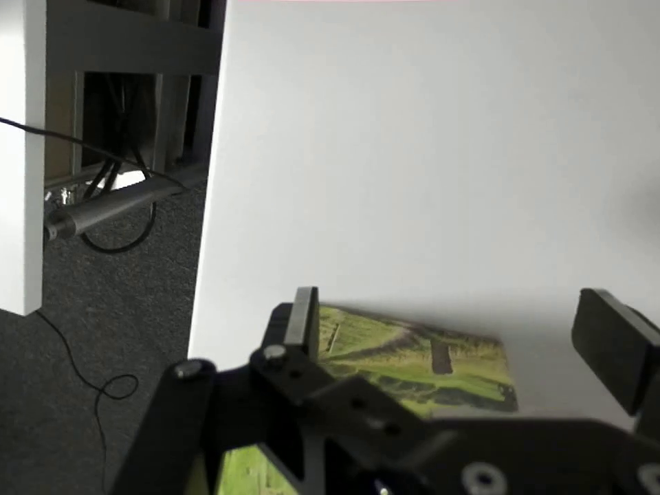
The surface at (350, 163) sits 281 mm from the camera.
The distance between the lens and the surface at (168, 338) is 1540 mm.
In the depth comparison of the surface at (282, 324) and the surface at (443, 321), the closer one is the surface at (282, 324).
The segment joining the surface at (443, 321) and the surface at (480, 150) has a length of 104 mm.
